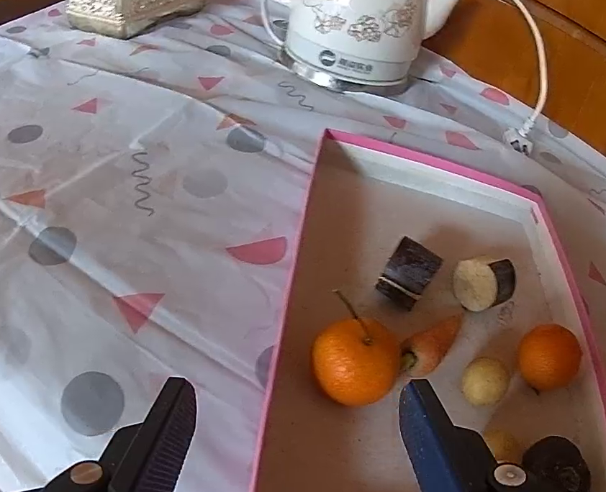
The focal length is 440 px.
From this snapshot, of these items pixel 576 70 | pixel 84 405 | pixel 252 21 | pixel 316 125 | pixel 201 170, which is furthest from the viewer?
pixel 252 21

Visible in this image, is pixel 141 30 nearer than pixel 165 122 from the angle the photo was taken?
No

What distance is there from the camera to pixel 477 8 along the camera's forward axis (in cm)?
46.5

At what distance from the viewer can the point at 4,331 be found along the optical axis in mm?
184

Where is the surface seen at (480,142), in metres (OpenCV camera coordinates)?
(0.164, -0.097, 0.380)

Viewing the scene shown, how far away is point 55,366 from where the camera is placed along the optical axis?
179mm

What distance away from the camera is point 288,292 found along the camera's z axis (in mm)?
200

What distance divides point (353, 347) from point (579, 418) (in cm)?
15.5

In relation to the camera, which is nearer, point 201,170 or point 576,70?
point 201,170

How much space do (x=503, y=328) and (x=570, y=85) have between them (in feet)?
1.265

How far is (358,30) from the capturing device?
39.7 cm

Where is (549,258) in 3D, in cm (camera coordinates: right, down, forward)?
(18.1, 0.7, 29.0)

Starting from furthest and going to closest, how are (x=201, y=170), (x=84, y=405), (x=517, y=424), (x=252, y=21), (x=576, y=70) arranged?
(x=252, y=21) → (x=576, y=70) → (x=201, y=170) → (x=517, y=424) → (x=84, y=405)

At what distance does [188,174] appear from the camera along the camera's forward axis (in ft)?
0.970

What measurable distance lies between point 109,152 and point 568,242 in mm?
385

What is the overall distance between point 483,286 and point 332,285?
3.48 inches

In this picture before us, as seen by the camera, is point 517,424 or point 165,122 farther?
point 165,122

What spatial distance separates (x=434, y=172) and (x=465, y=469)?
0.279 metres

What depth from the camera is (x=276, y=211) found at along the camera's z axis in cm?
28.7

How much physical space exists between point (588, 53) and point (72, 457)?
2.019 ft

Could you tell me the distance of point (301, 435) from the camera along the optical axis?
0.593 ft

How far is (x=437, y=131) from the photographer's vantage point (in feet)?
1.269

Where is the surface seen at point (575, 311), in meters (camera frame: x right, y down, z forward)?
(0.177, 0.040, 0.246)
